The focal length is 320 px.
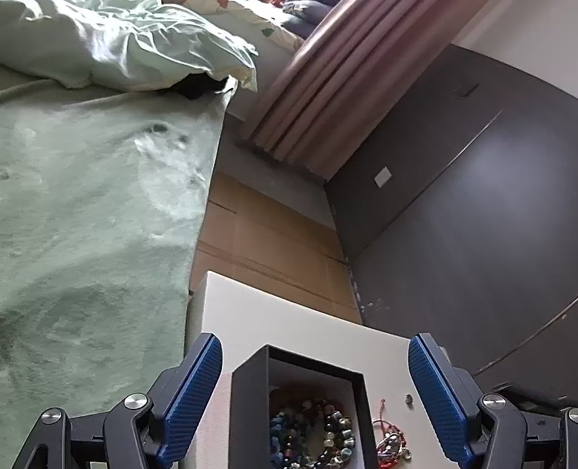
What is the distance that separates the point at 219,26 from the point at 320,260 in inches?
48.73

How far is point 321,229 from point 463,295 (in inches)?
31.32

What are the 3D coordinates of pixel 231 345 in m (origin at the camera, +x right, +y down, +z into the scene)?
(-0.054, 0.100, 0.273)

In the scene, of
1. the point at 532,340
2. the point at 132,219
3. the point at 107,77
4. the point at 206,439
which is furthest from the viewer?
the point at 532,340

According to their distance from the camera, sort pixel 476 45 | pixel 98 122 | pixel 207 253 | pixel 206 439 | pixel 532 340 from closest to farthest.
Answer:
pixel 206 439
pixel 98 122
pixel 532 340
pixel 207 253
pixel 476 45

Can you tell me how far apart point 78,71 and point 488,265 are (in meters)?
1.089

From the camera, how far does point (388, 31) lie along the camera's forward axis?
126.0 centimetres

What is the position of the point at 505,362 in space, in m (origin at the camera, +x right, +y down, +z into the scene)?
(0.563, 0.331, 0.645)

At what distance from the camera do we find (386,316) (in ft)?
3.580

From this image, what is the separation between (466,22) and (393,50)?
49.2 cm

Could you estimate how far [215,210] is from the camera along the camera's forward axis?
3.772 feet

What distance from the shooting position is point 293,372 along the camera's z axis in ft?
0.801

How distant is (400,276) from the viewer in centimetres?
111.8

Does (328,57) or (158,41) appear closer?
(158,41)

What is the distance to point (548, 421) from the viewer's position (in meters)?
0.054

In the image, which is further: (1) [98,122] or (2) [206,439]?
(1) [98,122]

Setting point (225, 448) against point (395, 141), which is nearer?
point (225, 448)

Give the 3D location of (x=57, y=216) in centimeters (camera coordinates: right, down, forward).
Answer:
(-21.9, -2.0, 24.3)

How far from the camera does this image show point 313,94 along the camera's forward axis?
4.813 feet

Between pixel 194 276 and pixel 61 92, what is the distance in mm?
631

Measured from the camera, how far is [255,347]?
11.38 inches

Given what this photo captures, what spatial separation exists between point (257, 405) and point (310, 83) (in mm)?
1498

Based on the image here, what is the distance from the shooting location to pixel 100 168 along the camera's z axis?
32.3cm
